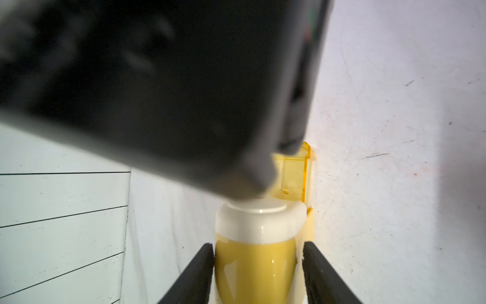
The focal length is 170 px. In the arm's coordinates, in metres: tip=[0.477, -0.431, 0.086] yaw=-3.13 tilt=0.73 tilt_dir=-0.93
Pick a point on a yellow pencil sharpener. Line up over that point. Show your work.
Yellow pencil sharpener: pixel (255, 265)
Going straight down, the gripper lands at: (248, 248)
Gap right in the image ~ 0.013 m
Gap up in the image ~ 0.002 m
Image right, in the arm's axes = (cos(yaw), sin(yaw)) = (cos(-3.13), sin(-3.13)) = (-1.000, -0.012)
Image up, in the arm's axes = (-sin(yaw), cos(yaw)) = (0.012, -1.000)
Move = gap right * image right + gap up * image up = 0.013 * (-1.000, -0.012) + 0.002 * (0.012, -1.000) = (-0.013, -0.002) m
New position = tip + move = (0.477, -0.431) + (-0.013, -0.002) = (0.464, -0.433) m
Length of the move = sqrt((-0.013)**2 + (-0.002)**2) = 0.013 m
Lined up before moving (within 0.02 m)? 0.013 < 0.02, so yes
